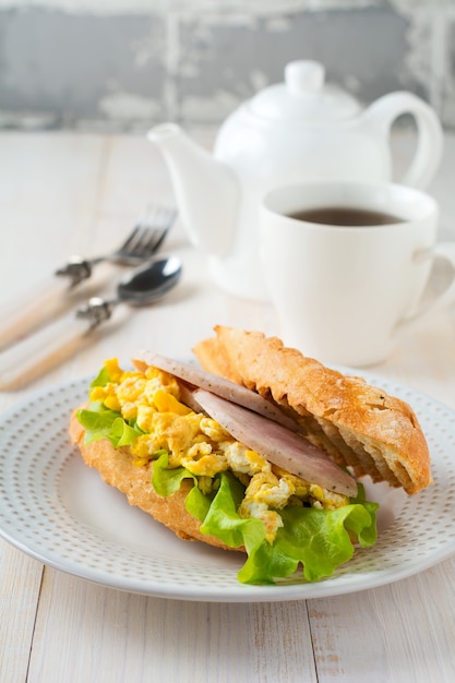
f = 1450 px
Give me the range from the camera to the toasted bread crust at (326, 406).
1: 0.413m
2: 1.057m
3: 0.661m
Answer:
3
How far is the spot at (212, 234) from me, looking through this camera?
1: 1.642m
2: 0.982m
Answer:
2
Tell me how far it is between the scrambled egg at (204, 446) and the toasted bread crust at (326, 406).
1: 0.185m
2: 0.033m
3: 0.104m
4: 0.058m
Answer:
4
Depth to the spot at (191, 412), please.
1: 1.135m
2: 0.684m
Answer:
2
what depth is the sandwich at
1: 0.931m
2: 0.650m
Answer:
2
